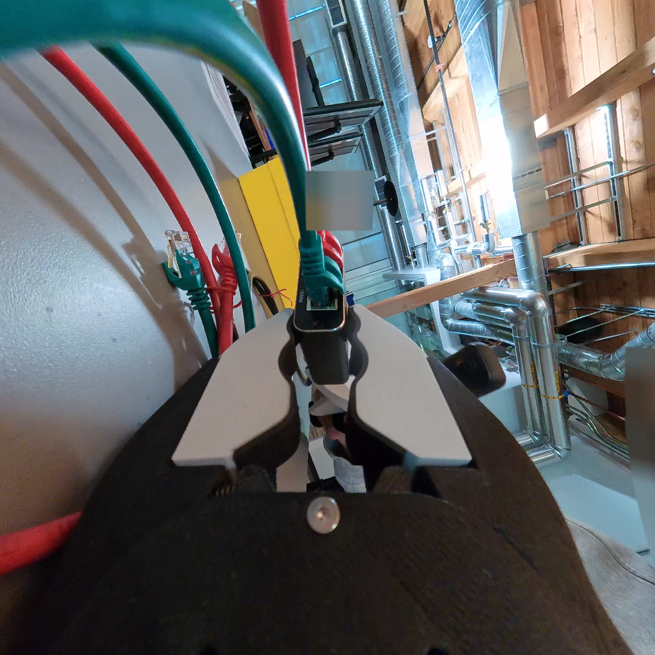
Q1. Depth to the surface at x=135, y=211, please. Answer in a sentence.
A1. Along the camera's viewing axis, the surface at x=135, y=211 is 12.8 cm out.

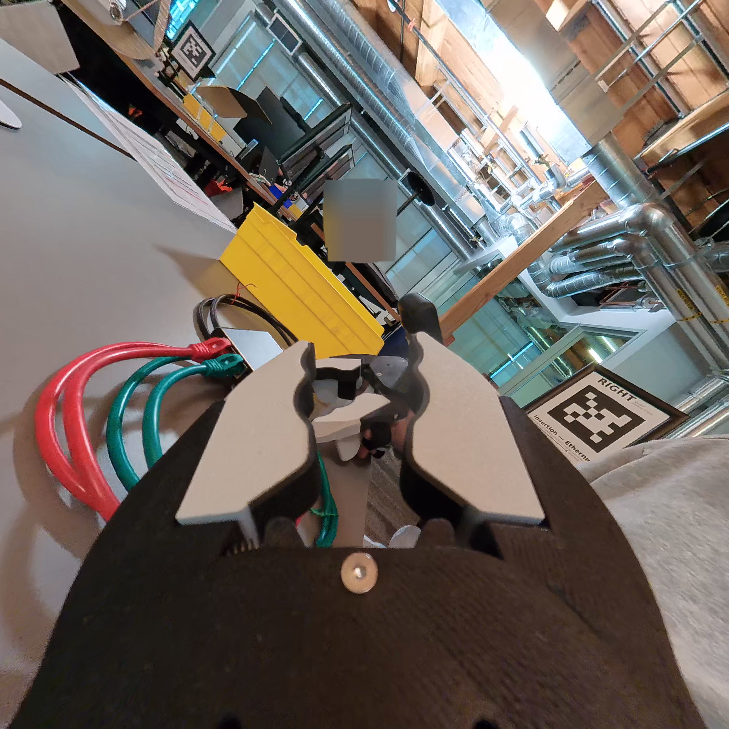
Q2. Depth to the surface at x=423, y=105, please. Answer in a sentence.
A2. Along the camera's viewing axis, the surface at x=423, y=105 is 415.1 cm out.

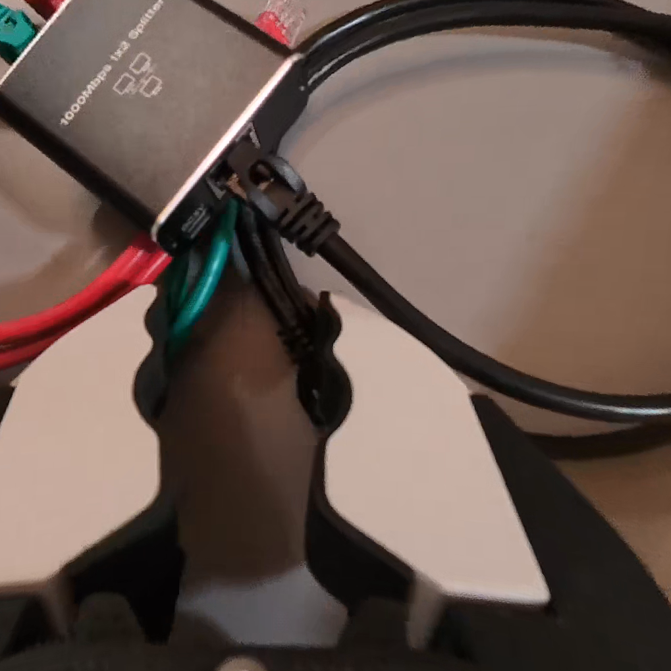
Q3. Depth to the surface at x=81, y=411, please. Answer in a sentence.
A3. Along the camera's viewing axis, the surface at x=81, y=411 is 8.3 cm out.

